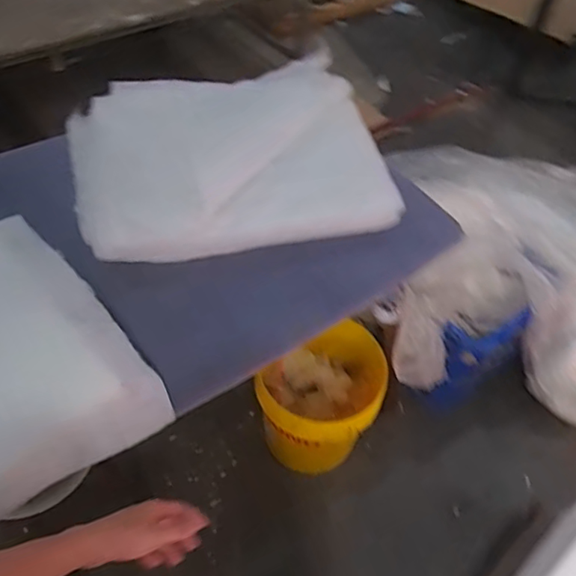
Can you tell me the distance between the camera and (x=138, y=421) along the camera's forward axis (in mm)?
765

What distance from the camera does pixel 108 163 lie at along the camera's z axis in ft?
3.63

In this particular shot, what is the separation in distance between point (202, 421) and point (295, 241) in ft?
2.30

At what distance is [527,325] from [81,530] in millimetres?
1251

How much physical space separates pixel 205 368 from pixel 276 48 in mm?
2231

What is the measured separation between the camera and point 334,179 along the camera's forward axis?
1.07 meters

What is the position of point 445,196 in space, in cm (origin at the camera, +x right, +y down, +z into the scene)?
(43.6, -25.4, 154.2)

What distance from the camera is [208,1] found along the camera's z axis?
2134mm

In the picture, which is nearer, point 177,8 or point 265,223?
point 265,223

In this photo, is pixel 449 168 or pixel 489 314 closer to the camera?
pixel 489 314

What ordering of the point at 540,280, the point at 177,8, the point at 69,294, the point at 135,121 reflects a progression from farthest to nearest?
the point at 177,8 → the point at 540,280 → the point at 135,121 → the point at 69,294

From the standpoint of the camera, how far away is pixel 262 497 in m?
1.43

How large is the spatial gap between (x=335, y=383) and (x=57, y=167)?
83.9cm

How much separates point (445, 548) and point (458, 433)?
40.4cm

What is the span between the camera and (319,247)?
1.06 meters

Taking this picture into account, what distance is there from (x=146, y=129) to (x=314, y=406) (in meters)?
0.74

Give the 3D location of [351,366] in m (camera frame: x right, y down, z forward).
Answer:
(0.169, 0.207, 1.475)

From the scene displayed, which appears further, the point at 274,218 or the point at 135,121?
the point at 135,121

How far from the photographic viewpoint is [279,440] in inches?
54.19

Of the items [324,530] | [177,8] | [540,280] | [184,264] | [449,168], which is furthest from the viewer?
[177,8]

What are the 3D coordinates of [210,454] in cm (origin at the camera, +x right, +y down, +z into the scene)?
(-21.0, 45.0, 150.6)

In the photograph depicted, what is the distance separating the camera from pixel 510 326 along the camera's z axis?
4.870 feet

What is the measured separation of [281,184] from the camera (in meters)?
1.06
